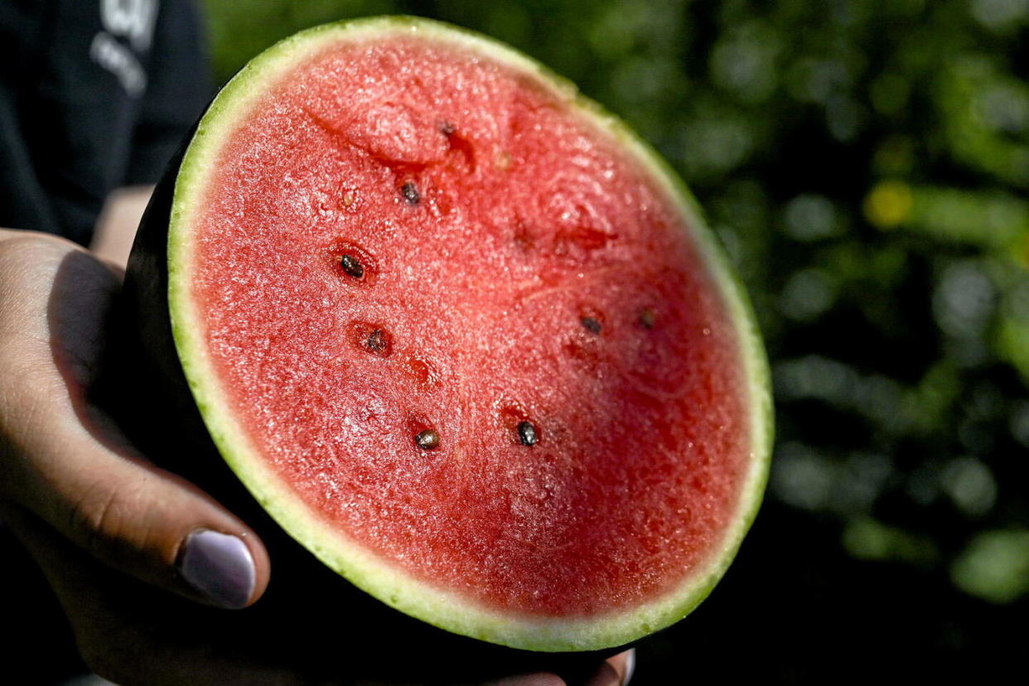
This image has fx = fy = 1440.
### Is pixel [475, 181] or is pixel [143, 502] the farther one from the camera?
Looks like pixel [475, 181].

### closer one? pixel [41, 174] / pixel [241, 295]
Pixel [241, 295].

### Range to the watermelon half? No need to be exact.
It's roughly 291 mm from the lens.

